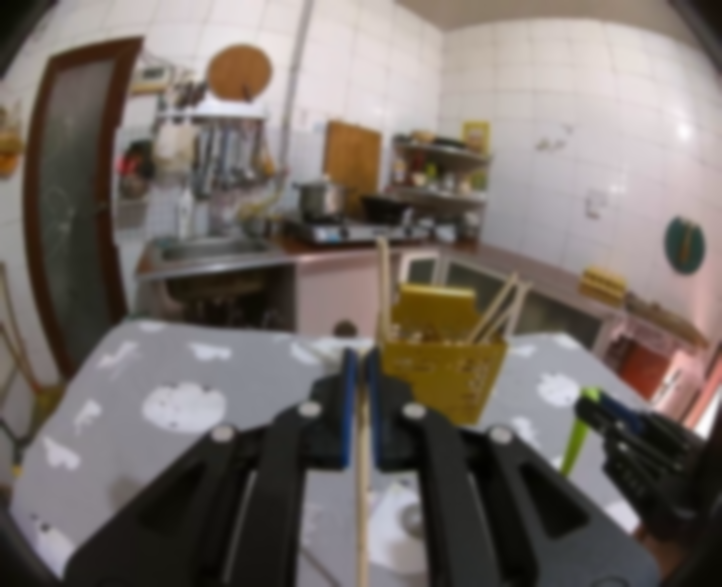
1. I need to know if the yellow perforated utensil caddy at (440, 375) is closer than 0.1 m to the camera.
No.
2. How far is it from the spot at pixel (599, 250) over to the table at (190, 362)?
2.00 m.
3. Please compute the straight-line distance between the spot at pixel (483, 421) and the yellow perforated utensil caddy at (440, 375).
0.13 m.
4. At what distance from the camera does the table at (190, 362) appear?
0.37 m.
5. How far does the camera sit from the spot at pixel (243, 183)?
1.26 m.
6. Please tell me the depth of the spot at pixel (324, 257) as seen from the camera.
1.11 m.
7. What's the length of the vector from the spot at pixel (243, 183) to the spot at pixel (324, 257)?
0.63 m.
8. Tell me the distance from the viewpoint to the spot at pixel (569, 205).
1.37 m.
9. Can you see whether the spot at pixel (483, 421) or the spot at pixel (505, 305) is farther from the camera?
The spot at pixel (505, 305).
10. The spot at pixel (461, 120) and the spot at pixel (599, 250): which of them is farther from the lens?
The spot at pixel (461, 120).
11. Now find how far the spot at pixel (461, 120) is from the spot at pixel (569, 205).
1.11 m.
